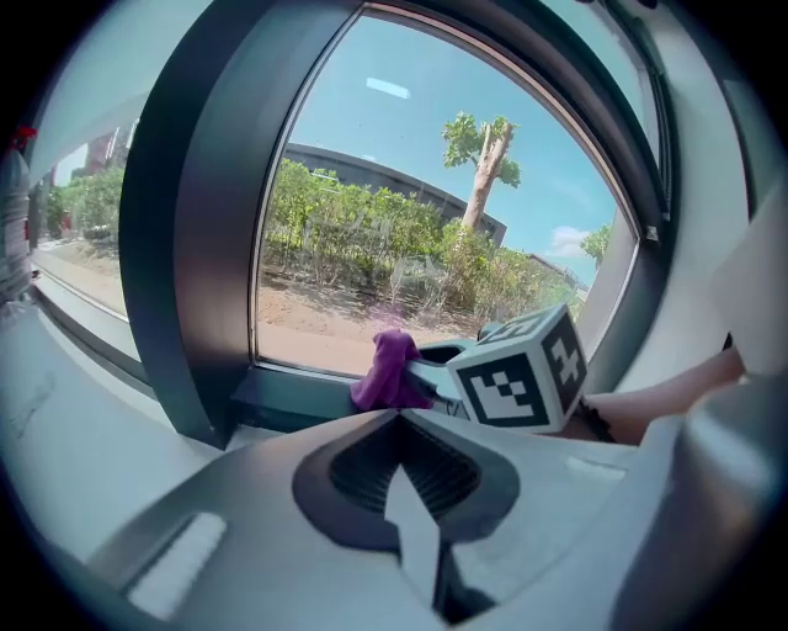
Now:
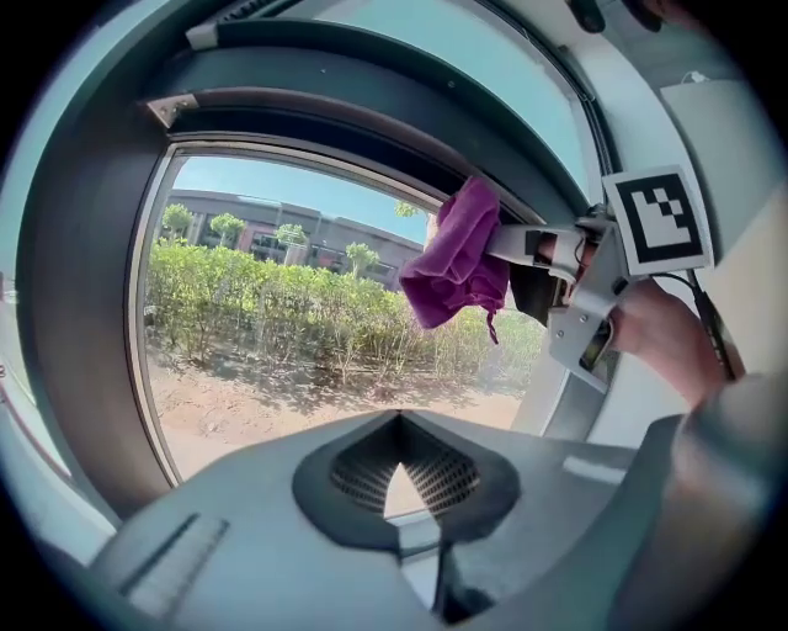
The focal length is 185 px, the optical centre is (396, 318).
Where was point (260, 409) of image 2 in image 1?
[313, 314]
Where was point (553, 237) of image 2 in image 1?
moved
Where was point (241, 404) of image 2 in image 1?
[295, 308]
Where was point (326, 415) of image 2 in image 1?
[377, 326]
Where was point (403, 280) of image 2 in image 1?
moved
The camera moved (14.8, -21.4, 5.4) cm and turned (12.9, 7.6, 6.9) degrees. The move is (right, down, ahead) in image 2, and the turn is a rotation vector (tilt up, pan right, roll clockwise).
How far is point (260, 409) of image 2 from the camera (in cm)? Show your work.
Same point in image 1: (313, 314)
Lens distortion: too large to triangulate
Depth by eye ≈ 70.8 cm
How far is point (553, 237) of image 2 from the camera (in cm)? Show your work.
Same point in image 1: it moved, so can't triangulate
Depth by eye ≈ 11.0 cm
